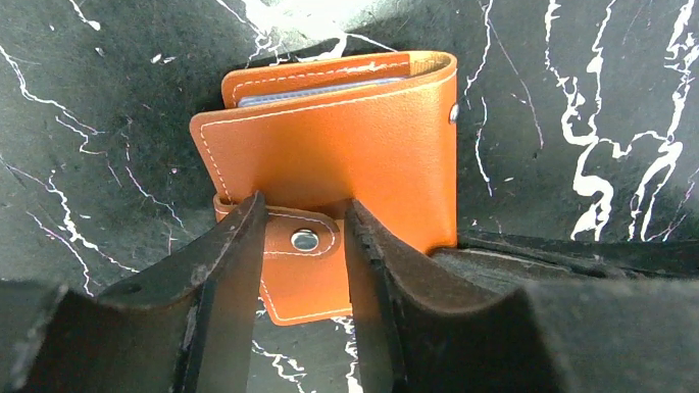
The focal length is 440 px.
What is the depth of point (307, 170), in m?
0.140
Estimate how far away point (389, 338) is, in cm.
7.2
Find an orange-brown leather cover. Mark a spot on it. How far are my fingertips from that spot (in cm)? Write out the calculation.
Where the fingertips would meet: pixel (301, 205), depth ≈ 14.9 cm
Orange-brown leather cover: pixel (323, 148), depth ≈ 13.5 cm
Forward = object depth - fingertip depth = 13.5 - 14.9 = -1.4 cm
Right of the fingertips ≈ 0.7 cm
Down from the fingertips ≈ -1.9 cm
Distance = sqrt(forward^2 + right^2 + down^2) = sqrt((-1.4)^2 + 0.7^2 + (-1.9)^2) = 2.5 cm
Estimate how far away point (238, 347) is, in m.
0.104
